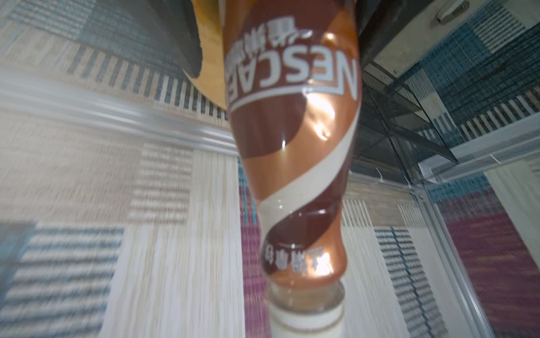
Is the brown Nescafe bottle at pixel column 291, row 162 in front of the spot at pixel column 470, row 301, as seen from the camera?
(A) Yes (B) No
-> (A)
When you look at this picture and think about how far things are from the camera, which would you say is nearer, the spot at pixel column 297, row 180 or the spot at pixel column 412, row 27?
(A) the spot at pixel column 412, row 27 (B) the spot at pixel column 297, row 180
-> (B)
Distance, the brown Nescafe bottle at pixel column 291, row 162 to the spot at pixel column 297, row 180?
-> 6 mm.
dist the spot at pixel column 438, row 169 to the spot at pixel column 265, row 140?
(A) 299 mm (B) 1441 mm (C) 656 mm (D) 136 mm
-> (C)
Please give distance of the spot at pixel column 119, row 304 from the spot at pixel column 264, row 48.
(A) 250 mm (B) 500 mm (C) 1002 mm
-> (A)
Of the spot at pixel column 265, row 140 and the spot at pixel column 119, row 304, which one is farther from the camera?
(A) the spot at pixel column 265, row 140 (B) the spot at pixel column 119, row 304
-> (B)
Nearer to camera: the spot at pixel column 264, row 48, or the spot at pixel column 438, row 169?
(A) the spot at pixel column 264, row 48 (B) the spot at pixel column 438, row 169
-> (A)
